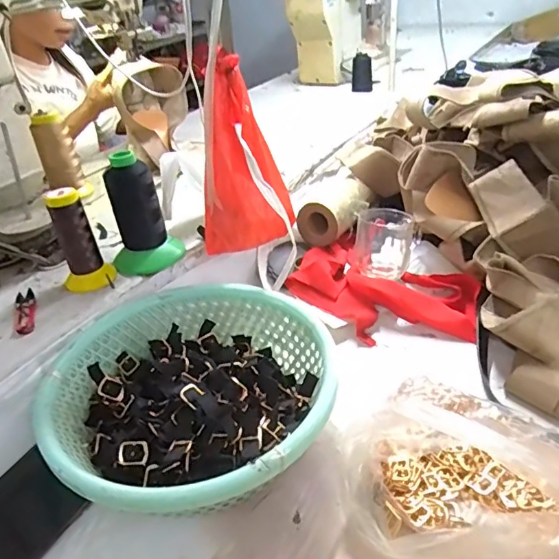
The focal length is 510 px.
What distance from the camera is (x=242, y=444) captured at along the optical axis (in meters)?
0.413

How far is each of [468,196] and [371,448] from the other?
377 mm

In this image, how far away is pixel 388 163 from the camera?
793 mm

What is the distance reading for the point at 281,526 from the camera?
42.6 cm

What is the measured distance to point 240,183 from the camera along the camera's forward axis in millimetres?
583

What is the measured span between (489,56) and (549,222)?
1417 mm

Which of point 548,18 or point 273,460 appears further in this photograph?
point 548,18

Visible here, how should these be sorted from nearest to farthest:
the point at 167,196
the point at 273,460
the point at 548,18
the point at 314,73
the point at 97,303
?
1. the point at 273,460
2. the point at 97,303
3. the point at 167,196
4. the point at 314,73
5. the point at 548,18

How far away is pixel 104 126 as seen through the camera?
1356 millimetres

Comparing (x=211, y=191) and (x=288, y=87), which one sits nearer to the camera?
(x=211, y=191)

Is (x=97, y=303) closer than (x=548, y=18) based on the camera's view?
Yes

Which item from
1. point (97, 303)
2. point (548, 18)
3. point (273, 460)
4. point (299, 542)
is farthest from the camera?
point (548, 18)

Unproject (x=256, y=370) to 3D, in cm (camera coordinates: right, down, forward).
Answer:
(-2.2, 8.8, 49.0)

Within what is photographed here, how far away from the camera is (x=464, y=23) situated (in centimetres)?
199.5

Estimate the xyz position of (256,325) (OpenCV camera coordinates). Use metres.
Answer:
(-0.026, 0.052, 0.570)

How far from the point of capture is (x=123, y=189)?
1.911 ft

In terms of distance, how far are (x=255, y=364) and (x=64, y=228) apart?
0.902 feet

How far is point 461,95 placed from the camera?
2.571 ft

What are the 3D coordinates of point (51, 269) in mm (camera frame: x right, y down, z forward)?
(-304, -13, 675)

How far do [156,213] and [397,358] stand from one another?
1.094ft

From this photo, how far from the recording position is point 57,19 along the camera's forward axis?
105.8cm

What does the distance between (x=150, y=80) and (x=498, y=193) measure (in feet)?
2.082

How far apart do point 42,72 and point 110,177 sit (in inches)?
31.05
